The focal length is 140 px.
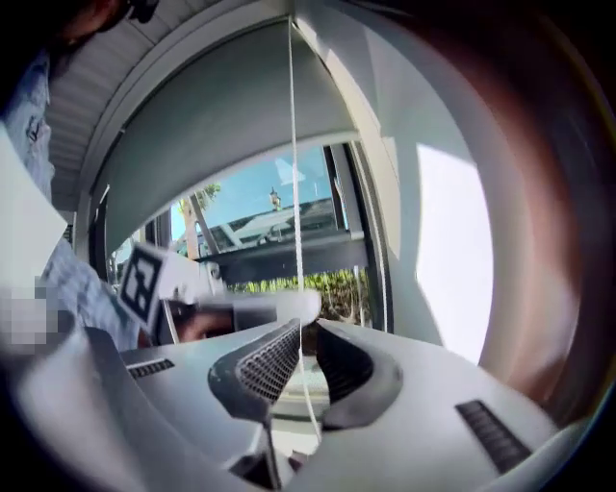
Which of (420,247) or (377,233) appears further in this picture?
(377,233)

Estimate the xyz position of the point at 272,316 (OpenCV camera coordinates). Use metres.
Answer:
(-0.028, 0.055, 0.107)

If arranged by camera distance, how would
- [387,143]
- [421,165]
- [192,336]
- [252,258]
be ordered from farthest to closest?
[252,258] > [387,143] > [421,165] > [192,336]

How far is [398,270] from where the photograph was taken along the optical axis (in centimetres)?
26.0

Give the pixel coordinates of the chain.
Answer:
(297, 231)

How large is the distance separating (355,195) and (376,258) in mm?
165

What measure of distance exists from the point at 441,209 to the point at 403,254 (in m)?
0.125

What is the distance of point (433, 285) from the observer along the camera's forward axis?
153 millimetres

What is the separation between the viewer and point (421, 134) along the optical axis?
0.117m

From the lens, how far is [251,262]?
404 mm

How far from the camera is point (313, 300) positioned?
0.128 meters

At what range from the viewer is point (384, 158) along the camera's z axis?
226 millimetres

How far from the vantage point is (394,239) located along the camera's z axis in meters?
0.265

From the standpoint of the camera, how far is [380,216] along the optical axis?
1.023 ft

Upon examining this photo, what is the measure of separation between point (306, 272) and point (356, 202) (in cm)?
22.3

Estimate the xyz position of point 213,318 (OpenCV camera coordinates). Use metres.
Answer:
(-0.076, 0.057, 0.098)

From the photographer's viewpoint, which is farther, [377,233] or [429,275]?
[377,233]

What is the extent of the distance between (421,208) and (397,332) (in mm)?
282
